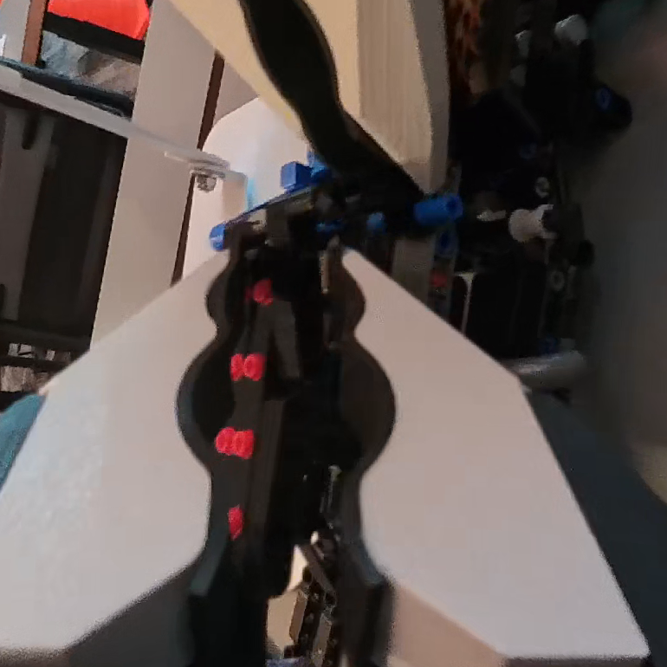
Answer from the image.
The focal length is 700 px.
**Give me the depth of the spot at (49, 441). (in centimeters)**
8.5 cm

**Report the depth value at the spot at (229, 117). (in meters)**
0.387 m

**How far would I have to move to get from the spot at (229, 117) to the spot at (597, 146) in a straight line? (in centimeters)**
24.6 cm

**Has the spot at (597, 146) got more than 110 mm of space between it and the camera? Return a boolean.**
True

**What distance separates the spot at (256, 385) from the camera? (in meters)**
0.144 m

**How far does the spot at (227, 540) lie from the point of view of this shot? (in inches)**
2.9 in

